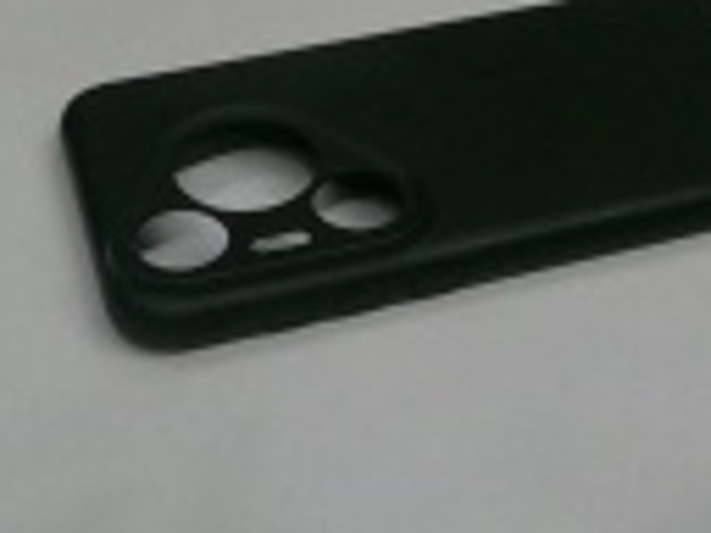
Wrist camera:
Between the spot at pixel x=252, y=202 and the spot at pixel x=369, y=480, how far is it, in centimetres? Approx. 6.6 cm
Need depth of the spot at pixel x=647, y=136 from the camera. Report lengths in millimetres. Approx. 257 mm
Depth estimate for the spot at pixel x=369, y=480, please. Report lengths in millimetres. Approx. 204 mm
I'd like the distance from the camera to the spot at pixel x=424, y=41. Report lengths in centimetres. Approx. 27.9 cm
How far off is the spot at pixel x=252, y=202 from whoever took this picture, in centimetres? Approx. 24.3 cm
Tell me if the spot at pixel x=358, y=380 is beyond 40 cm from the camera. No
